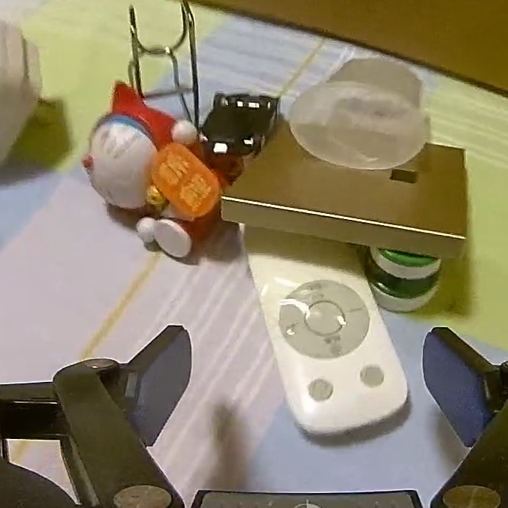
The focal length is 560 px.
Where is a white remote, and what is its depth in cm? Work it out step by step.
Pixel: (335, 353)
Edges: (269, 336), (376, 306)
Size in pixels = √((376 - 269)² + (336 - 306)²) = 111 px
Actual size ≈ 4.0 cm
Distance from the camera = focal length · actual size / size in pixels = 560 · 4.0 / 111 = 20.2 cm
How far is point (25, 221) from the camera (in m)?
0.239
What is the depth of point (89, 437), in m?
0.069
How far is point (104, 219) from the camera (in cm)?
24.1
